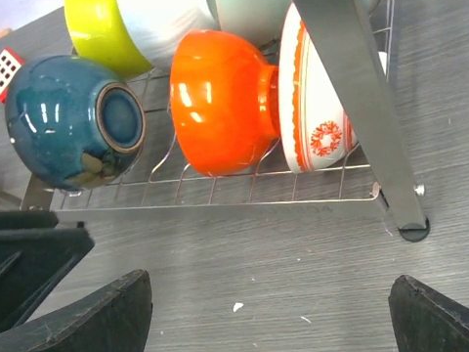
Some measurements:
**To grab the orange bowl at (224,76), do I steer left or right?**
left

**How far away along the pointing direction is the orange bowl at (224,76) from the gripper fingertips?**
about 17.7 cm

